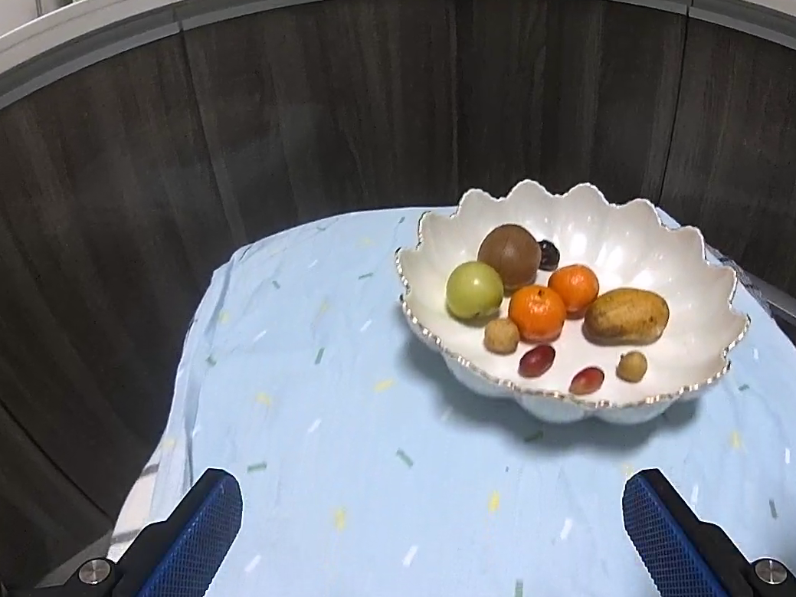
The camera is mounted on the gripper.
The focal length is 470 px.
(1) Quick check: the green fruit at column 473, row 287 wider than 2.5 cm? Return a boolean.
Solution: true
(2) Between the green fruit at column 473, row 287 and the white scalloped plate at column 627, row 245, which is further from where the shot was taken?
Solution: The white scalloped plate is the more distant one.
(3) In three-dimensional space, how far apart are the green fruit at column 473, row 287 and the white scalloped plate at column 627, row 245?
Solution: approx 17.7 cm
